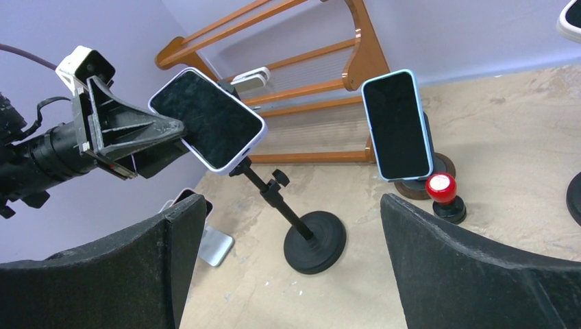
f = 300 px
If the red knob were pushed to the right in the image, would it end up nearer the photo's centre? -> no
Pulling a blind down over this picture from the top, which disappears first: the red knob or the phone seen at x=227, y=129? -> the phone
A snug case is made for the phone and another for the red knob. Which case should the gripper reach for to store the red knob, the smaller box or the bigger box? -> the smaller box
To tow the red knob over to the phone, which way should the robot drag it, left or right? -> left
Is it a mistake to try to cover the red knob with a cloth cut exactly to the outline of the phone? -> no
